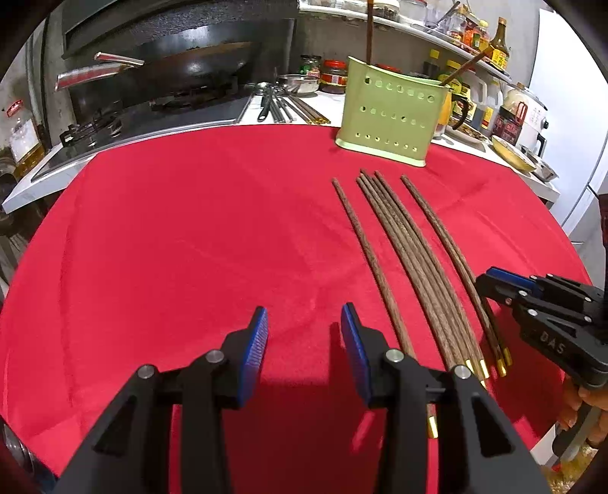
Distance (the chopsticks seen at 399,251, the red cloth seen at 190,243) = 175 mm
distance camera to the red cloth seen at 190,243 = 179 mm
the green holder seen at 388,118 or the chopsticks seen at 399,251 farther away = the green holder
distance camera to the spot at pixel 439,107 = 228 mm
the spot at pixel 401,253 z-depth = 184 mm
